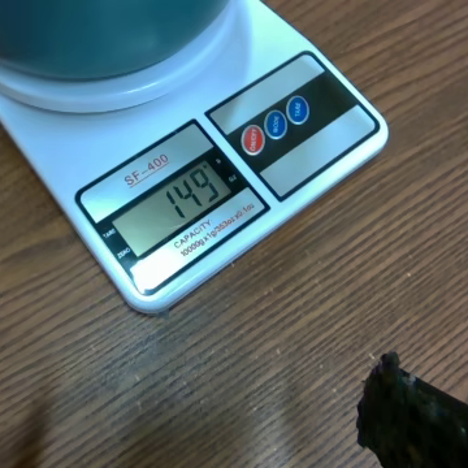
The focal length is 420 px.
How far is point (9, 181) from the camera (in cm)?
21.0
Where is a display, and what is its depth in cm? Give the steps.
Location: (193, 190)
Edges: (125, 239), (217, 174)
Span in pixels = sqrt((217 - 125)^2 + (239 - 174)^2) = 113 px
Physical span: about 5.0 cm
Distance from the camera = focal length * physical span / span in pixels = 420 * 5.0 / 113 = 18.6 cm
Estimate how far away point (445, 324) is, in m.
0.18
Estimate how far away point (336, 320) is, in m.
0.18
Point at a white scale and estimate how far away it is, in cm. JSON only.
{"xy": [185, 151], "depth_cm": 19.1}
